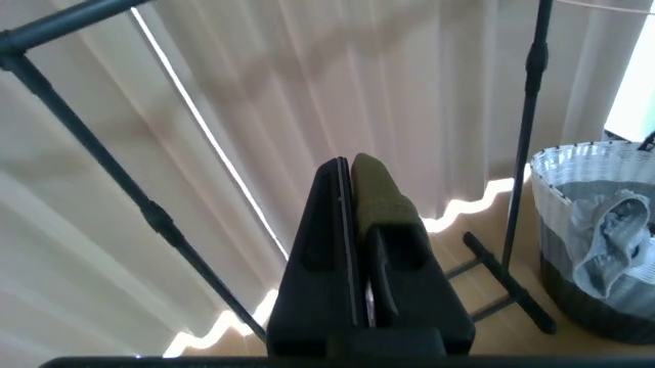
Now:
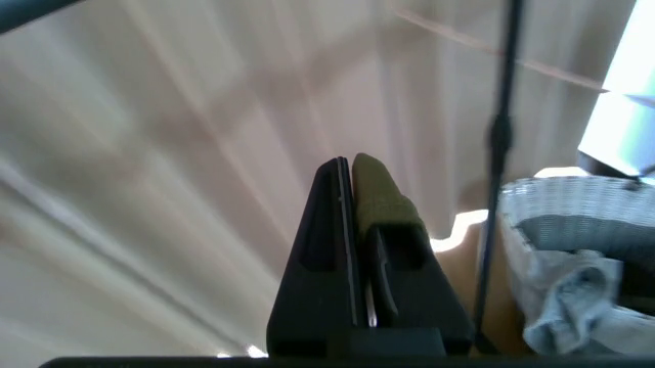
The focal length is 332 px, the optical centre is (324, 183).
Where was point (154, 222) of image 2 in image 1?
[256, 143]
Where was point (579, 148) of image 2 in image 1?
[605, 126]
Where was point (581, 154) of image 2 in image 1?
[607, 133]
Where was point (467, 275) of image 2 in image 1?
[497, 230]
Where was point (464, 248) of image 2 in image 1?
[493, 211]
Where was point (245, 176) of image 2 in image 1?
[326, 113]
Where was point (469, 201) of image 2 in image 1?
[500, 171]
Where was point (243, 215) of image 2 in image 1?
[320, 147]
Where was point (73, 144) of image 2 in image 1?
[220, 67]
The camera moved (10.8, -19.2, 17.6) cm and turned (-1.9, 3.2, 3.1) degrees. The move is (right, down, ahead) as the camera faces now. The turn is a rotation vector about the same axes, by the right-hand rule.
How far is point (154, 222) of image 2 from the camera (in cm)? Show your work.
Same point in image 1: (256, 143)
Lens distortion: small
Corrected for the turn = (256, 143) rotated by (1.9, -3.2, -3.1) degrees = (234, 135)
Parallax in y = 135 − 222 = -87 px
Pixels from centre = 135 − 183 = -48 px
Depth = (focal length × move down − pixels from centre × move ahead) ÷ parallax = (332 × (-19.2) − (-48) × 17.6) ÷ (-87) = (-6374.4 − (-844.8)) ÷ (-87) = -5529.6 ÷ (-87) = 63.6 cm
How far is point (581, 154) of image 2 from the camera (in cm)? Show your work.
Same point in image 1: (607, 133)
Lens distortion: small
Corrected for the turn = (607, 133) rotated by (1.9, -3.2, -3.1) degrees = (575, 110)
Parallax in y = 110 − 154 = -44 px
Pixels from centre = 110 − 183 = -73 px
Depth = (focal length × move down − pixels from centre × move ahead) ÷ parallax = (332 × (-19.2) − (-73) × 17.6) ÷ (-44) = (-6374.4 − (-1284.8)) ÷ (-44) = -5089.6 ÷ (-44) = 115.7 cm
